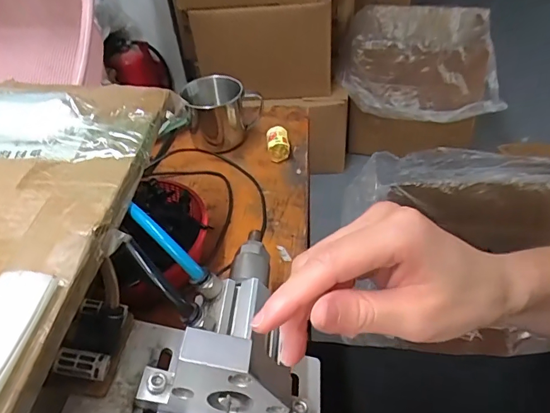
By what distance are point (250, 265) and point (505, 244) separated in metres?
0.875

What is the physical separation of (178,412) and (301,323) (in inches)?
4.72

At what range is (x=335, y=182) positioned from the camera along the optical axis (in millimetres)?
1512

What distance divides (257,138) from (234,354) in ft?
1.193

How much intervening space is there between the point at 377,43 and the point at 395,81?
17.7 cm

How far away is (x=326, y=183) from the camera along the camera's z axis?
4.913 ft

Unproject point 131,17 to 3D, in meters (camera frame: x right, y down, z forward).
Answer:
(-0.539, -0.708, 1.640)

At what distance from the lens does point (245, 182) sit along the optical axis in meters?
0.491

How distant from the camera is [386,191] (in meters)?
0.903

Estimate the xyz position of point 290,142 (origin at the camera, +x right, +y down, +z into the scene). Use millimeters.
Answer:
(20, -79, 536)

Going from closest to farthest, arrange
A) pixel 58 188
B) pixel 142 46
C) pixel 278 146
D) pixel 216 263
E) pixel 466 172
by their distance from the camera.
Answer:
pixel 58 188 < pixel 216 263 < pixel 278 146 < pixel 466 172 < pixel 142 46

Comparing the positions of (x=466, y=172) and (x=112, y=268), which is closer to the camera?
(x=112, y=268)

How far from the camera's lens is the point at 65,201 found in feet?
0.858

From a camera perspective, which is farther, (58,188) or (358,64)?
(358,64)

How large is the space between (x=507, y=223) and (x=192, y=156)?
741mm

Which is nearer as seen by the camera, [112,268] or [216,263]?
[112,268]

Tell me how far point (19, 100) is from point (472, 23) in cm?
148.0

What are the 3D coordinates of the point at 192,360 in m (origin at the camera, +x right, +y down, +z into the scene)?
(-0.042, 0.079, 0.226)

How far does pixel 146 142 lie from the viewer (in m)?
0.312

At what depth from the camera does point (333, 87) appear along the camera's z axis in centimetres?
164.1

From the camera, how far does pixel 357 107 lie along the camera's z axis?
1.477 metres

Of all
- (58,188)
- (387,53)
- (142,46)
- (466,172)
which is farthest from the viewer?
(142,46)

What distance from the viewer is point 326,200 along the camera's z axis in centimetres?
145.0
